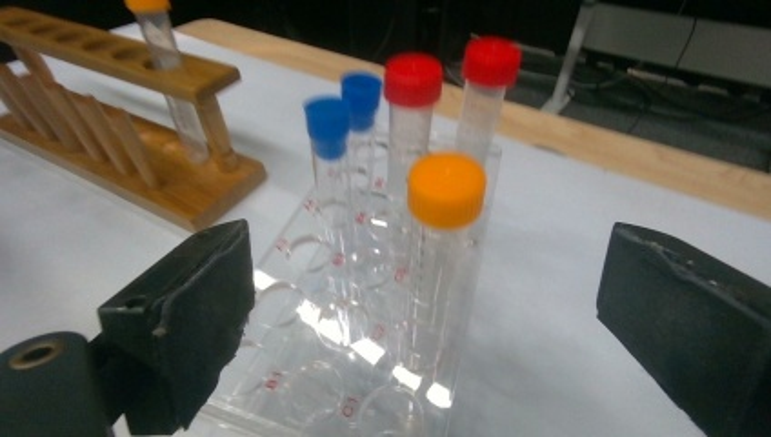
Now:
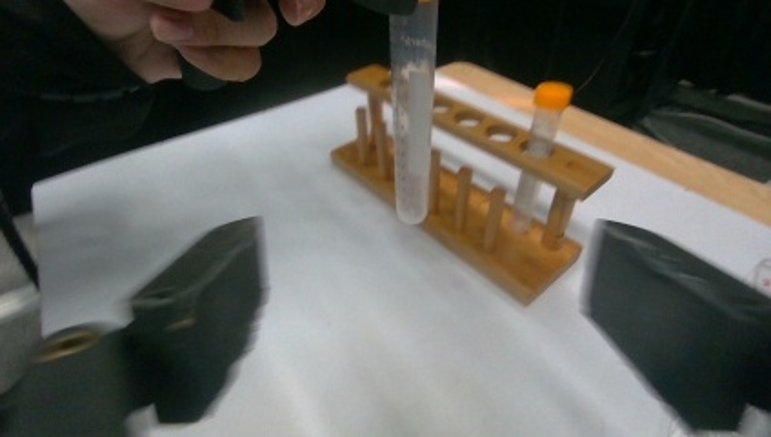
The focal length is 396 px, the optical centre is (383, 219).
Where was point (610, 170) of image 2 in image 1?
[231, 69]
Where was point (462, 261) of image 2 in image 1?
[139, 207]
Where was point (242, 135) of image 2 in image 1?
out of view
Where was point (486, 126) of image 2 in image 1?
[114, 50]
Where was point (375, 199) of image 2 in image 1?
[48, 165]
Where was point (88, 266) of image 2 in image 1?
out of view
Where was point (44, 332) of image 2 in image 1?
out of view
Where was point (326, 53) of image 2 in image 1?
hidden
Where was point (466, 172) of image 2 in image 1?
[86, 100]
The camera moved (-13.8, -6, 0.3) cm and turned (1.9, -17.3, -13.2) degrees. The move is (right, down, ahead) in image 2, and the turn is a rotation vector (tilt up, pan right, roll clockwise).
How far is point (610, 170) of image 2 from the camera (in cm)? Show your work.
Match in image 1: (231, 69)
Lens distortion: small
Without the rotation = (231, 69) rotated by (-1.9, 17.3, 13.2) degrees = (391, 76)
Disparity in x = 391 - 610 = -219 px
Pixels from centre = 391 - 383 = 8 px
Depth = (focal length * move right - pixels from centre * move ahead) / disparity = (396 * (-13.8) - 8 * 0.3) / (-219) = (-5464.8 - 2.4) / (-219) = -5467.2 / (-219) = 25.0 cm
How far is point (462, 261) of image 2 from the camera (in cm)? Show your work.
Match in image 1: (139, 207)
Lens distortion: small
Without the rotation = (139, 207) rotated by (-1.9, 17.3, 13.2) degrees = (288, 185)
Disparity in x = 288 - 462 = -174 px
Pixels from centre = 288 - 383 = -95 px
Depth = (focal length * move right - pixels from centre * move ahead) / disparity = (396 * (-13.8) - (-95) * 0.3) / (-174) = (-5464.8 - (-28.5)) / (-174) = -5436.3 / (-174) = 31.2 cm
